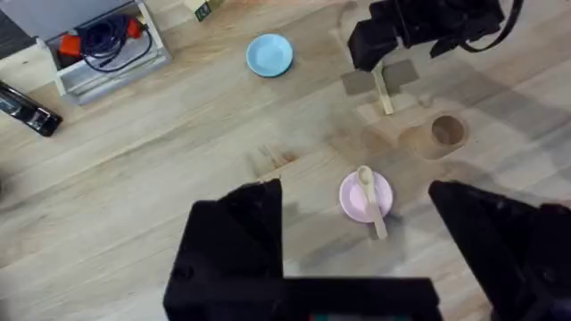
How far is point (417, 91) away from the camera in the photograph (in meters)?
0.53

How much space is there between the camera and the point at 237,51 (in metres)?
0.57

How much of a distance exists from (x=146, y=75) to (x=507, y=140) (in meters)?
0.60

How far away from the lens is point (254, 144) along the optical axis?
52.9 cm

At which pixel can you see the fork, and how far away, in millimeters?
(384, 93), 529 millimeters

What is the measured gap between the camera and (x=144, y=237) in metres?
0.51

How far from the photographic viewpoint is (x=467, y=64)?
0.53 meters

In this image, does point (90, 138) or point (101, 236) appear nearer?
point (101, 236)

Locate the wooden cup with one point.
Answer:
[443,134]

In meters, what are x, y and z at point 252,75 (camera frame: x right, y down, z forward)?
(-0.053, -0.151, 0.555)

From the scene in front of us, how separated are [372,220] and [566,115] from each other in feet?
1.14

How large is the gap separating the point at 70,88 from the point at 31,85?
10.4cm

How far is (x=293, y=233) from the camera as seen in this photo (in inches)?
19.47

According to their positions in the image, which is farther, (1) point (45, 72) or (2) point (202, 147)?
(1) point (45, 72)

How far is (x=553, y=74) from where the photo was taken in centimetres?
52.0

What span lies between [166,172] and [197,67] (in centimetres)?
19.0

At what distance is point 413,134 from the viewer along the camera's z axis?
0.51 metres

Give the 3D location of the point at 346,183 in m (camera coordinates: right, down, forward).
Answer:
(0.097, 0.030, 0.495)

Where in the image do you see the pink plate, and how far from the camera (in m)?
[356, 201], 0.493 m

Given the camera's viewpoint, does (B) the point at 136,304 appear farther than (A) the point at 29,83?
No
